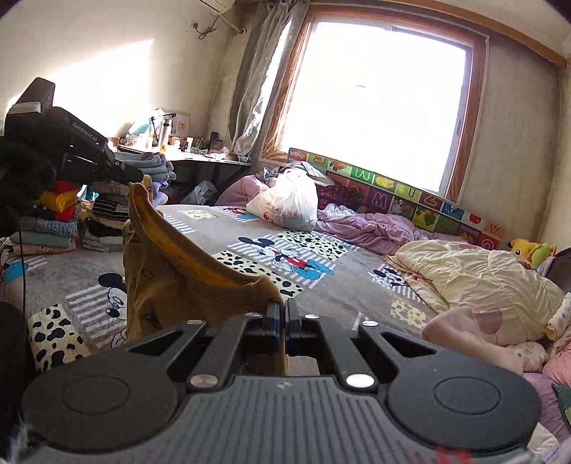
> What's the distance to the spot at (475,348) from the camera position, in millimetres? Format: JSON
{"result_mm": 360}
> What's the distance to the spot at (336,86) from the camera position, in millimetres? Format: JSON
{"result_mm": 1780}
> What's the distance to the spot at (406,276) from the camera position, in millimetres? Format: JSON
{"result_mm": 1092}
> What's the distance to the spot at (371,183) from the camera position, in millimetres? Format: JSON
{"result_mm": 1727}
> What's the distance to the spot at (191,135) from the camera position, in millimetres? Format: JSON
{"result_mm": 2219}
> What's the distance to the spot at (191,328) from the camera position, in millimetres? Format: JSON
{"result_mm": 82}
